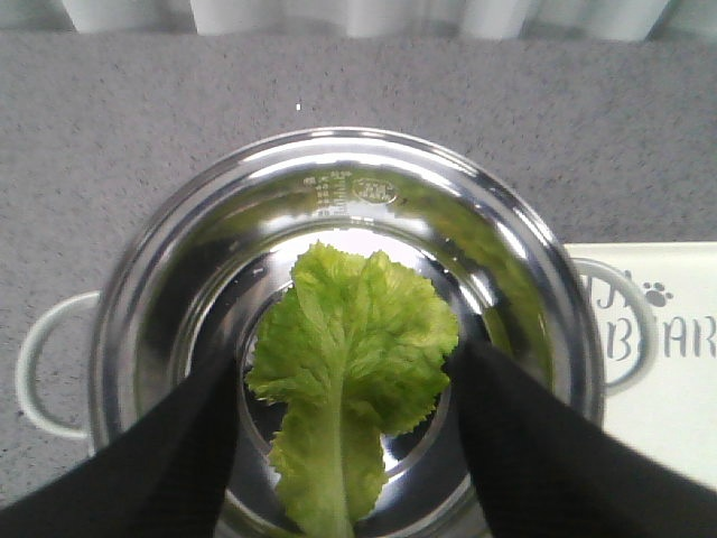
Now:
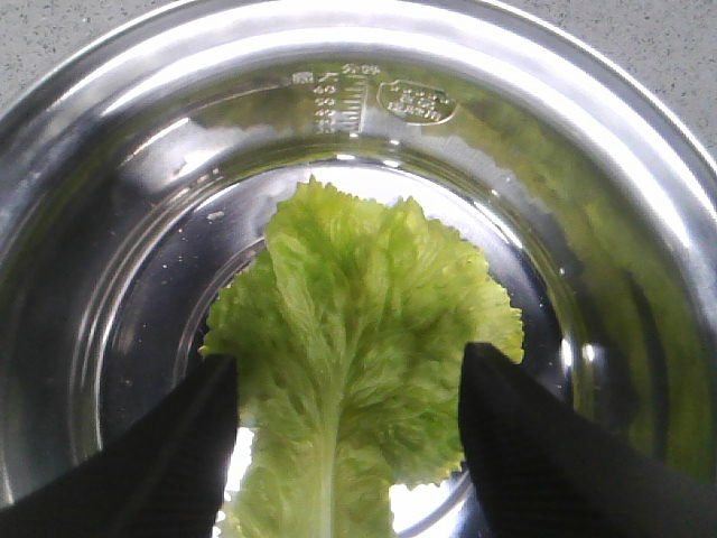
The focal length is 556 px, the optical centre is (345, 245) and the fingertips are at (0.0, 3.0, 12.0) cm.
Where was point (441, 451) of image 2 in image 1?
[412, 409]
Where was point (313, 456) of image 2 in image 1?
[327, 409]
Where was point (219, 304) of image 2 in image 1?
[263, 324]
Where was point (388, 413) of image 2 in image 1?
[375, 384]
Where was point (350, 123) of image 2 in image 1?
[339, 207]
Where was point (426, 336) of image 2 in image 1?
[396, 333]
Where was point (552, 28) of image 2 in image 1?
[440, 147]
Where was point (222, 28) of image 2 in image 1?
[263, 159]
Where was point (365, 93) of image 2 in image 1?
[346, 187]
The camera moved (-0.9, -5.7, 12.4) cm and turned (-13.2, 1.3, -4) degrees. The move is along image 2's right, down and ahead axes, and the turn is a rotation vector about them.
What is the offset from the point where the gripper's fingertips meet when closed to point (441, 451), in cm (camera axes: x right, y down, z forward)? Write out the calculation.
Match in image 1: (412, 409)
Lens distortion: small
Without the rotation = (412, 409) rotated by (13.2, -1.3, 4) degrees = (390, 280)
Shift in y = 280 - 451 = -171 px
Pixels from centre = 280 - 245 = 35 px
Depth = (focal length · move down - pixels from centre · move ahead) / shift = (556 · (-5.7) - 35 · 12.4) / (-171) = (-3169.2 - 434) / (-171) = -3603.2 / (-171) = 21.1 cm
Right of the camera = (x - centre x) · depth / focal length = (441 - 345) · 21.1 / 556 = 3.6 cm
Down from the camera = (y - centre y) · depth / focal length = (451 - 245) · 21.1 / 556 = 7.8 cm
From the fingertips = (right, down, depth) - fingertips = (3.6, 7.8, 21.1) - (0.0, 3.0, 12.0) = (3.6, 4.8, 9.1) cm
Would the fingertips close on that exact spot? no
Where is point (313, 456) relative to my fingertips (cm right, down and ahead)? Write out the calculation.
Match in image 1: (327, 409)
Lens distortion: small
Without the rotation = (327, 409) rotated by (13.2, -1.3, 4) degrees = (309, 275)
Shift in y = 275 - 456 = -181 px
Pixels from centre = 275 - 245 = 30 px
Depth = (focal length · move down - pixels from centre · move ahead) / shift = (556 · (-5.7) - 30 · 12.4) / (-181) = (-3169.2 - 372) / (-181) = -3541.2 / (-181) = 19.6 cm
Right of the camera = (x - centre x) · depth / focal length = (313 - 345) · 19.6 / 556 = -1.1 cm
Down from the camera = (y - centre y) · depth / focal length = (456 - 245) · 19.6 / 556 = 7.4 cm
From the fingertips = (right, down, depth) - fingertips = (-1.1, 7.4, 19.6) - (0.0, 3.0, 12.0) = (-1.1, 4.4, 7.6) cm
Would the fingertips close on that exact spot? no
